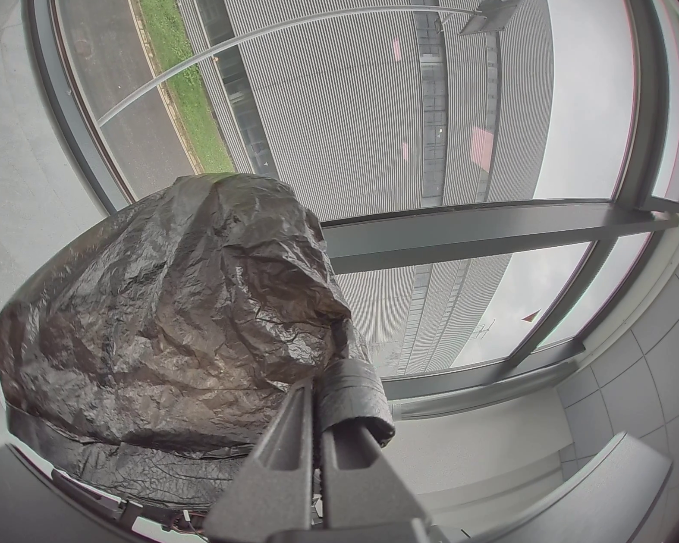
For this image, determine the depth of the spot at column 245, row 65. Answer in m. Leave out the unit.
0.44
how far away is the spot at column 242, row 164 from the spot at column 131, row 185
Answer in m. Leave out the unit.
0.41
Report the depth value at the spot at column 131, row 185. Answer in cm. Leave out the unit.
53
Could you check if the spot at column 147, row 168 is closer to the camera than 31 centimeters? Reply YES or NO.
NO
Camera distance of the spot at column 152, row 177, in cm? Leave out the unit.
53
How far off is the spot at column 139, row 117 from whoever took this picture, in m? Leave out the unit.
0.41
